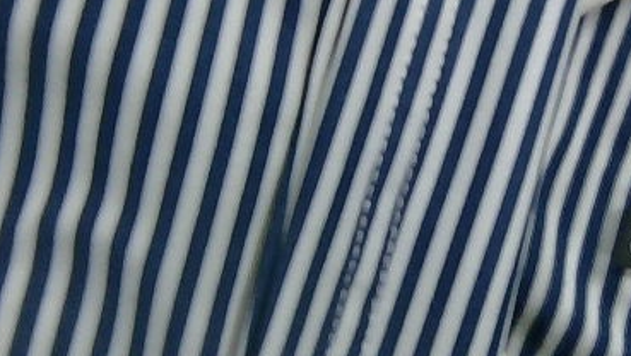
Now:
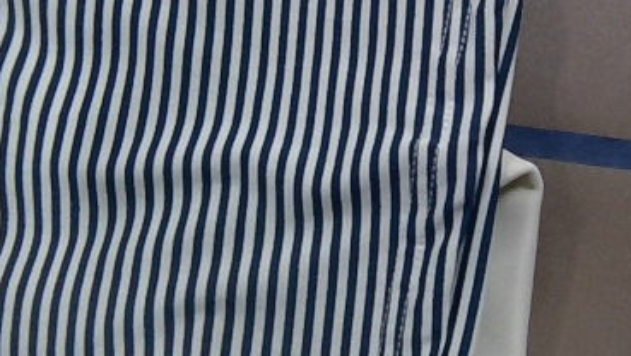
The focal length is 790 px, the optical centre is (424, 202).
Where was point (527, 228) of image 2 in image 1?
out of view
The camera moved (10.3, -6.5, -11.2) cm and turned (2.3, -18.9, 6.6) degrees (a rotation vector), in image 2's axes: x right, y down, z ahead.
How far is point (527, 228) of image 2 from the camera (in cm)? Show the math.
Match in image 1: out of view, so can't triangulate
Depth ~ 24.4 cm
